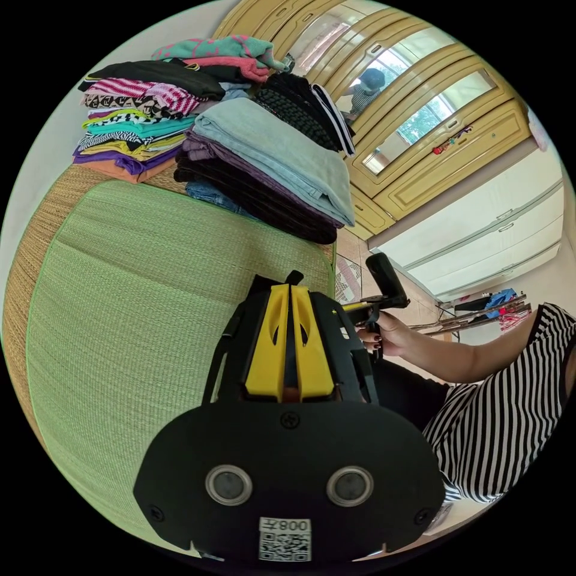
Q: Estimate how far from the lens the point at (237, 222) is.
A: 39.1 cm
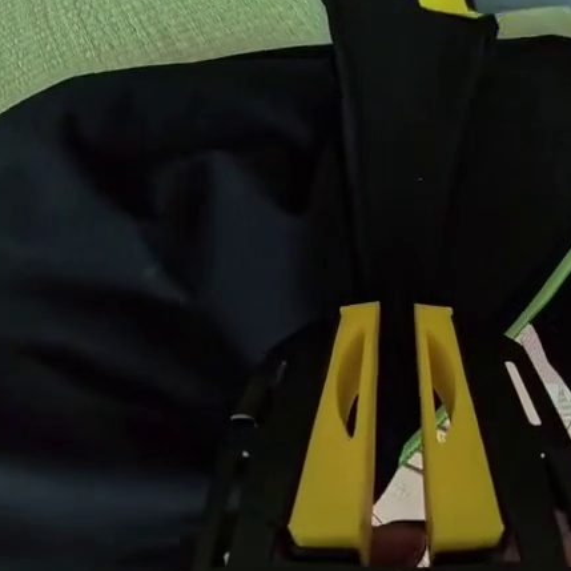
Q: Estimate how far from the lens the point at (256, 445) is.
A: 8.0 cm
